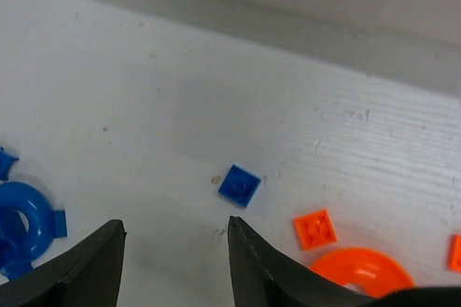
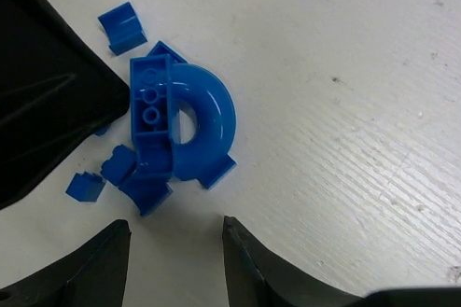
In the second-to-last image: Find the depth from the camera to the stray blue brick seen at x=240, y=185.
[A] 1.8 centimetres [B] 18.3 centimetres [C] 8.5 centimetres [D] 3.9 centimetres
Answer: [B]
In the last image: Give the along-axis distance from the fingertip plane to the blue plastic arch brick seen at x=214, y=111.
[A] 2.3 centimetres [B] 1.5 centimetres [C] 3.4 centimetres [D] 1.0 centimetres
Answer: [C]
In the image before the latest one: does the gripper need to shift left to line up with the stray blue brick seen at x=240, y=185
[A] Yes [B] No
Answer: [B]
